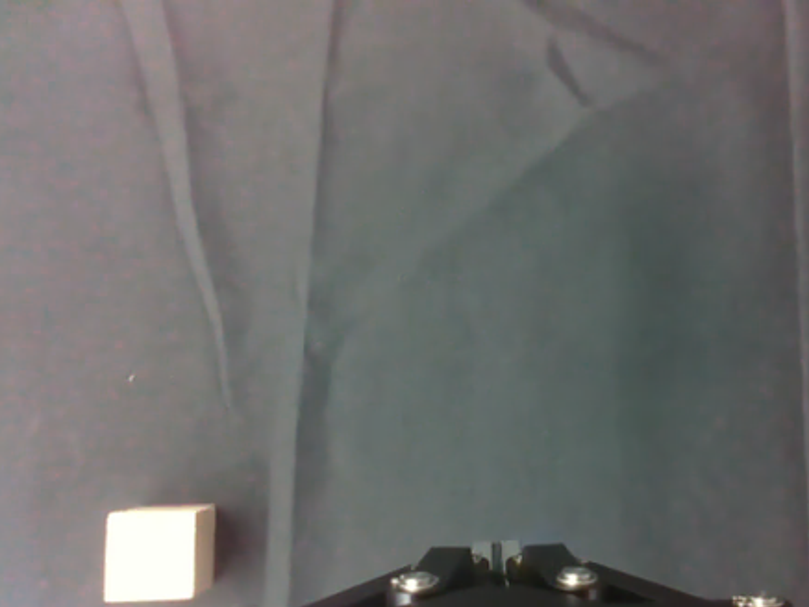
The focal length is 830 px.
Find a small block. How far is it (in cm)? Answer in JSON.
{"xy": [160, 546], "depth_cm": 29.3}
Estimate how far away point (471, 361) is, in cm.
33.9
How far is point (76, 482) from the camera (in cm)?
32.0
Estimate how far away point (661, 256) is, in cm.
35.2
